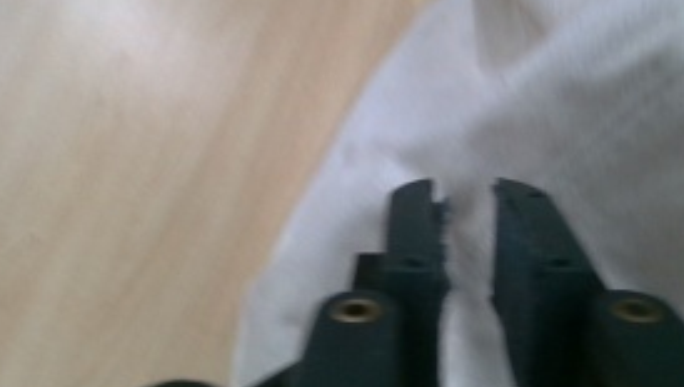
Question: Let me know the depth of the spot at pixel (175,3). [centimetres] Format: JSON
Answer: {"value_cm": 29.1}

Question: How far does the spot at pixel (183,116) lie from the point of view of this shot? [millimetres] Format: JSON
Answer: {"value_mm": 258}

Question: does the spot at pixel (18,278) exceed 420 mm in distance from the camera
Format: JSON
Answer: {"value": false}

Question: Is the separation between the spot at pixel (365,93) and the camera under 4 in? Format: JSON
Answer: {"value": false}

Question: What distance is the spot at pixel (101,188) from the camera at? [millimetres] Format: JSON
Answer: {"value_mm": 254}

